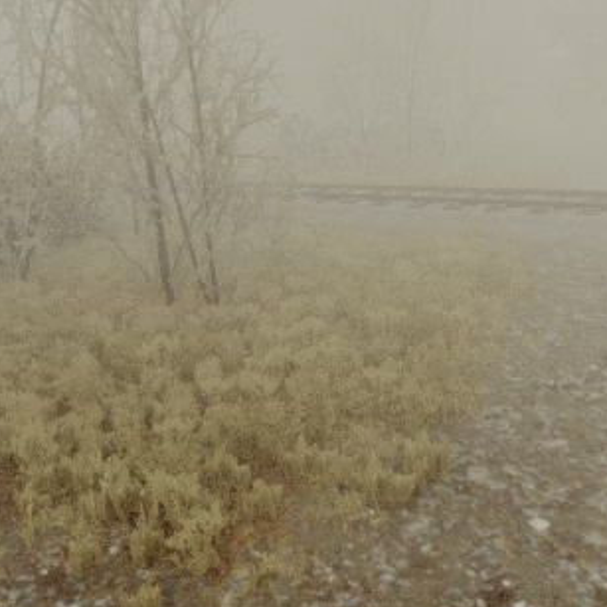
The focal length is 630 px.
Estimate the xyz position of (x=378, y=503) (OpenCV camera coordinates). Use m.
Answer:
(0.70, 1.87, 6.73)

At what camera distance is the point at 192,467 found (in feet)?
22.3

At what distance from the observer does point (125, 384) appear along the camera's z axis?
29.9 feet

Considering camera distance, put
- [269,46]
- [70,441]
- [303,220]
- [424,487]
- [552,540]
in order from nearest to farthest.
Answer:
[552,540] < [424,487] < [70,441] < [303,220] < [269,46]

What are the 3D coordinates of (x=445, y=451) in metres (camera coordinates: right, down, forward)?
(1.41, 1.42, 6.92)

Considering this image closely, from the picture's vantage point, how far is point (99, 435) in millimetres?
7437

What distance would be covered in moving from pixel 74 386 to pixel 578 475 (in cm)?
601

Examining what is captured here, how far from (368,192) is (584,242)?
7.12 meters

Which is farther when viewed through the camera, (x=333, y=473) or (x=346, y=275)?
(x=346, y=275)

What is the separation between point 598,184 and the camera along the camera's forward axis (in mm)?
22128

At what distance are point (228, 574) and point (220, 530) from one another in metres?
0.55

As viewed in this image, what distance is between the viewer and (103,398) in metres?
8.43

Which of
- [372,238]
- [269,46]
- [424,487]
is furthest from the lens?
[269,46]

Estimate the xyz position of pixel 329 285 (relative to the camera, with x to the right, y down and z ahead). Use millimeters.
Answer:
(437, -392, 11696)

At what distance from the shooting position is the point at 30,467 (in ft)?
23.4

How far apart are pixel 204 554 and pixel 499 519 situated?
8.92 feet

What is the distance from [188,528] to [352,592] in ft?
4.67

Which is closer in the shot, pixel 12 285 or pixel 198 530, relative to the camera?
pixel 198 530

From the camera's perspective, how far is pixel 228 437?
26.0 feet

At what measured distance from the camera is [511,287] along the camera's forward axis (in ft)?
38.9

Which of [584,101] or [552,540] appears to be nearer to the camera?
[552,540]

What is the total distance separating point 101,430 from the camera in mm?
7998

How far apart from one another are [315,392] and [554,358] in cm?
386
